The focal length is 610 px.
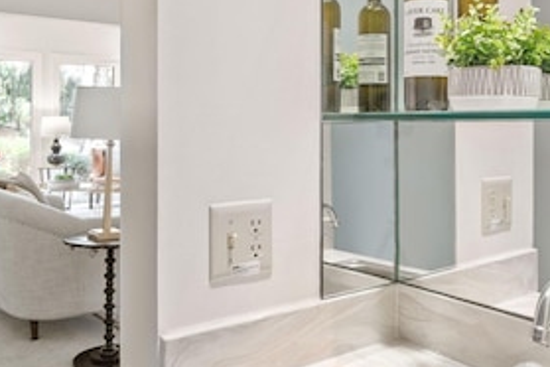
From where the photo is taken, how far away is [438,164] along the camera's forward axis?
1.26m

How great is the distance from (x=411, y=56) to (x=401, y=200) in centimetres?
33

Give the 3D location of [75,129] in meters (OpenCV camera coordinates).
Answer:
(-1.13, -0.32, 3.47)

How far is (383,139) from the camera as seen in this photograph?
4.24ft

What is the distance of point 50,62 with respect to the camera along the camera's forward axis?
777 cm

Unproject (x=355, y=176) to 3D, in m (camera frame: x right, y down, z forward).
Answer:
(0.17, -0.02, 1.28)

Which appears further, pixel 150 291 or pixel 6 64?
pixel 6 64

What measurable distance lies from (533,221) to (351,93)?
42 centimetres

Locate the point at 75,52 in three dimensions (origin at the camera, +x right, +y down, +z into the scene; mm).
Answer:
(-2603, -1737, 7920)

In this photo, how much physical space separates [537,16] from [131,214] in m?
0.79

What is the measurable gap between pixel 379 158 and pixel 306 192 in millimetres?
255

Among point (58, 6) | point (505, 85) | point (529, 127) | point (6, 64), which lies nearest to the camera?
point (505, 85)

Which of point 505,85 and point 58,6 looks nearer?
point 505,85

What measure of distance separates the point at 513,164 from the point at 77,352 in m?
2.86

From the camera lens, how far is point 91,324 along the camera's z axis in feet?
12.7

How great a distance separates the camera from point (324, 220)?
3.82 feet

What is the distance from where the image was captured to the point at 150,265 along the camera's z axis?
3.15ft

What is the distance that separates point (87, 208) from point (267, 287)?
297 inches

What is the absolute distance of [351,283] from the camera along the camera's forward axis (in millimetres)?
1224

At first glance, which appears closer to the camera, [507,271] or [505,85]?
[505,85]

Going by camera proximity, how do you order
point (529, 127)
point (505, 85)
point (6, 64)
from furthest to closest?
1. point (6, 64)
2. point (529, 127)
3. point (505, 85)

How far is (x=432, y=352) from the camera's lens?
1175mm

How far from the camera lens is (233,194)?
1.02 meters
